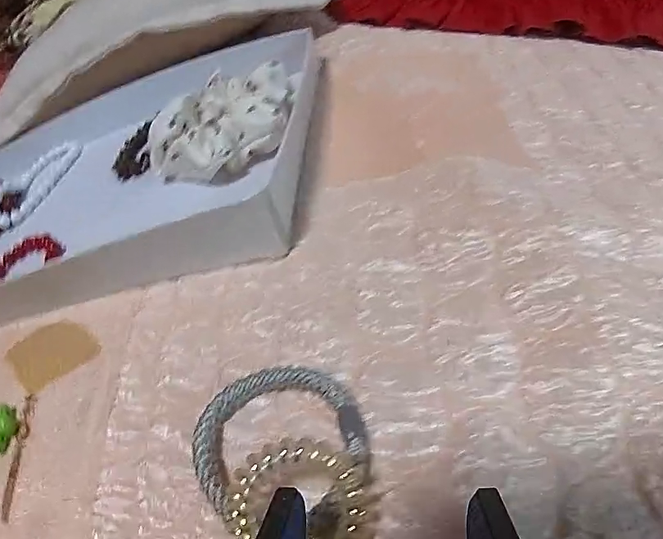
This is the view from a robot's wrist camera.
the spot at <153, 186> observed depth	291 mm
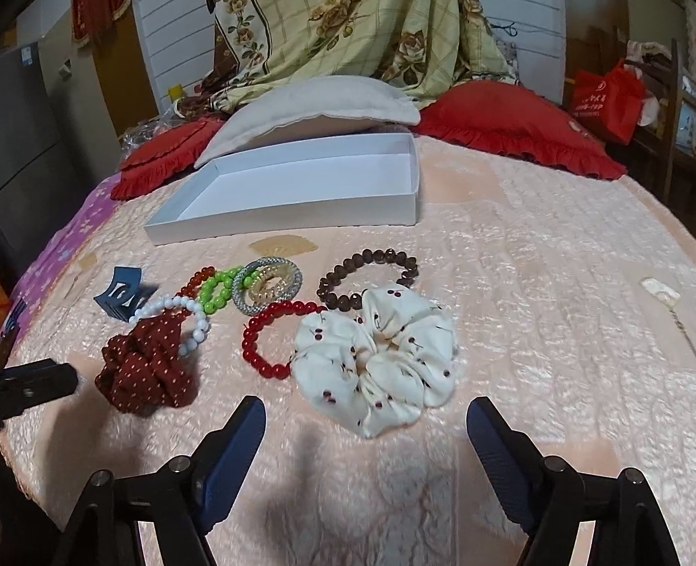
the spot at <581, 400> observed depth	136 mm
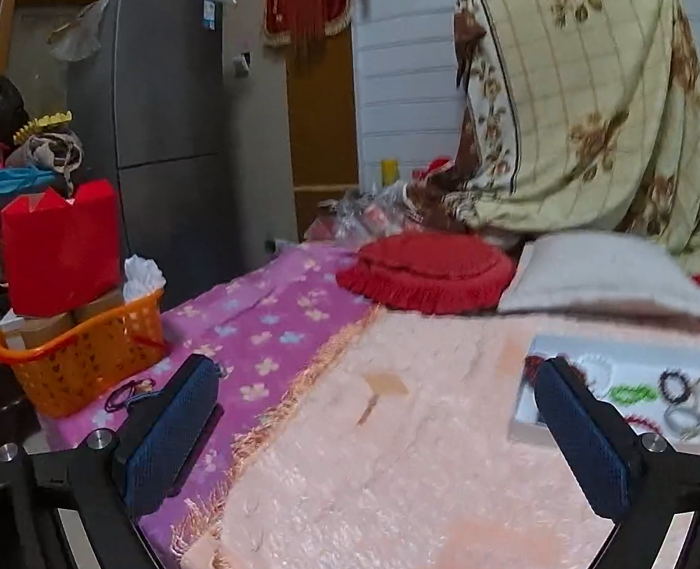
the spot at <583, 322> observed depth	567 mm
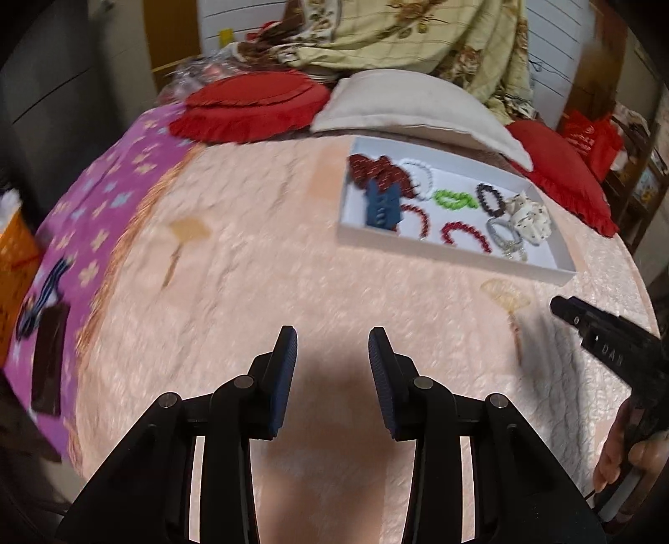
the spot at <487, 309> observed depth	235 mm
